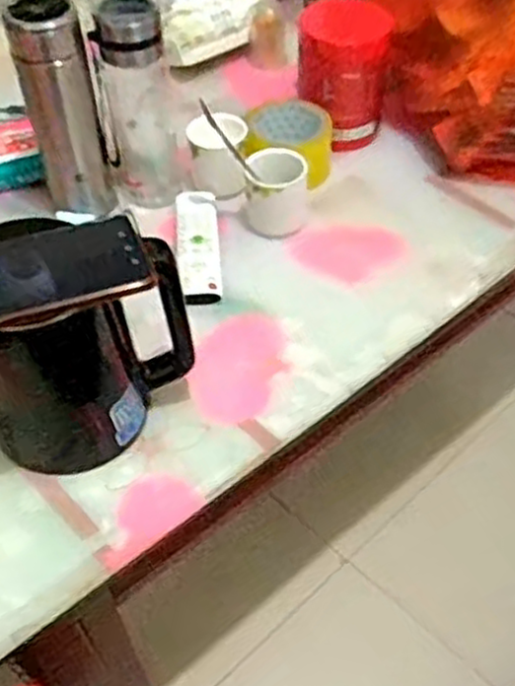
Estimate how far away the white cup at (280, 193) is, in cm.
77.5
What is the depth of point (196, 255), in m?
0.771
